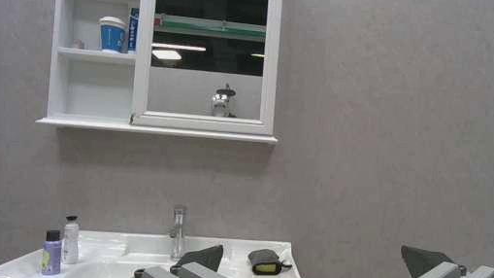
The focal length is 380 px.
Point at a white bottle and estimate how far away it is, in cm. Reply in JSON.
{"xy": [71, 239], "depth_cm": 114.7}
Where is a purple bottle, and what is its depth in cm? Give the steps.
Pixel: (51, 254)
Edge pixels: (50, 275), (53, 230)
Size in the image = √((53 - 50)² + (275 - 230)²) = 45 px
True size ≈ 12.6 cm
Depth = focal length · true size / size in the image = 380 · 12.6 / 45 = 106.4 cm
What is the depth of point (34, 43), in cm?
129.7
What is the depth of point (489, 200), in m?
1.49
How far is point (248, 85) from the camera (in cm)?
130.0
